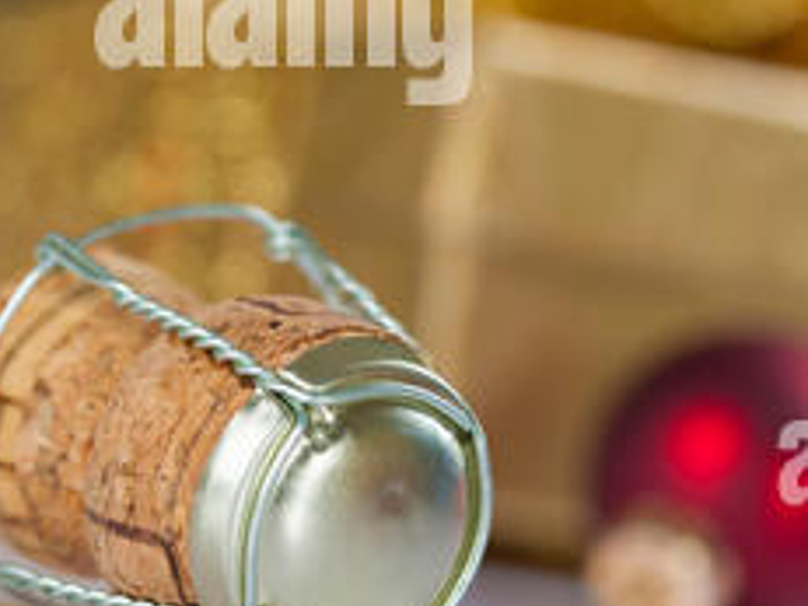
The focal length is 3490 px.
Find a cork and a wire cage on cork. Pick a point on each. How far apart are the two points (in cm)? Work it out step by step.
Cork: at (113, 425), depth: about 32.0 cm
Wire cage on cork: at (274, 464), depth: about 30.1 cm
Difference across the image: about 1.5 cm
Depth difference = 32.0 - 30.1 = 1.9 cm
Distance = sqrt(difference across the image^2 + depth difference^2) = sqrt(1.5^2 + 1.9^2) = 2.4 cm
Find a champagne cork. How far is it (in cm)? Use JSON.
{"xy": [197, 457], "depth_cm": 30.7}
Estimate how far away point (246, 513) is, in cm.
30.0
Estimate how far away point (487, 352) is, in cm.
44.1
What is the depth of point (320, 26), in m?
0.459
